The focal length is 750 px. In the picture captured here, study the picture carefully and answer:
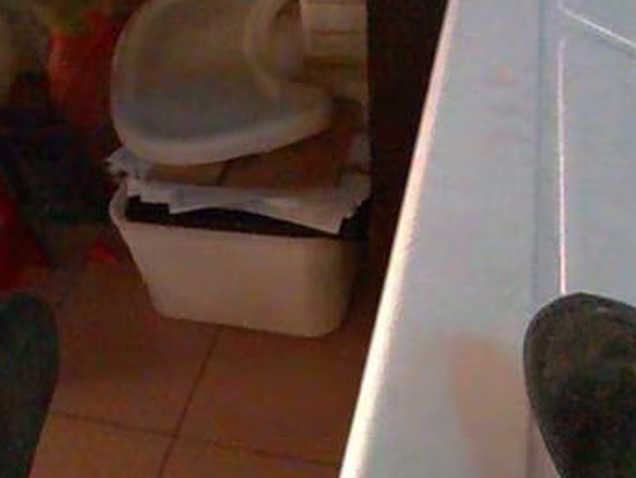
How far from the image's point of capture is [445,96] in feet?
0.62

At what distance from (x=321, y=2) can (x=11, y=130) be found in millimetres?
466

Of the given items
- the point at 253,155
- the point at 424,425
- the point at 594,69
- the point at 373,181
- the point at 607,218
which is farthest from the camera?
the point at 253,155

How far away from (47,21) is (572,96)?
35.39 inches

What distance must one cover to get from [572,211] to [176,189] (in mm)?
752

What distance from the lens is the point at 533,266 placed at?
14.2 centimetres

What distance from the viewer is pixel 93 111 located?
0.99m

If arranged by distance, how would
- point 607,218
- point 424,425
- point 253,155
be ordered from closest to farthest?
point 424,425, point 607,218, point 253,155

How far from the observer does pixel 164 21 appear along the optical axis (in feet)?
3.18

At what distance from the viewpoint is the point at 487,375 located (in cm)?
12.2

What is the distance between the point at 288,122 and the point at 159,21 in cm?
25.3

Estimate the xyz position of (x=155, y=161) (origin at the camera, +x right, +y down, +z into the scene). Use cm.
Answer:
(-19.2, -9.0, 87.6)

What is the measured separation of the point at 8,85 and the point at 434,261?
40.45 inches

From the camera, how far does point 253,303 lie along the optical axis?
3.056 feet

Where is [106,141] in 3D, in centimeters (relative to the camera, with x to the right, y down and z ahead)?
(-29.2, -13.4, 101.8)

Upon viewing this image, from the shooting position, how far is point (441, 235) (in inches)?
5.93

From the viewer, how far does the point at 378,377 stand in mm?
125

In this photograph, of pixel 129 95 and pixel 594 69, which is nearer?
pixel 594 69

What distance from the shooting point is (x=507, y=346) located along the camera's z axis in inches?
5.02

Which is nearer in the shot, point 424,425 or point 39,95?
point 424,425

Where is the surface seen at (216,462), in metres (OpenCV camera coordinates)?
(-0.118, 0.258, 0.846)

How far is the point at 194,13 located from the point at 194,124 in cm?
19.0

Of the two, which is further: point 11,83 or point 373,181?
point 11,83
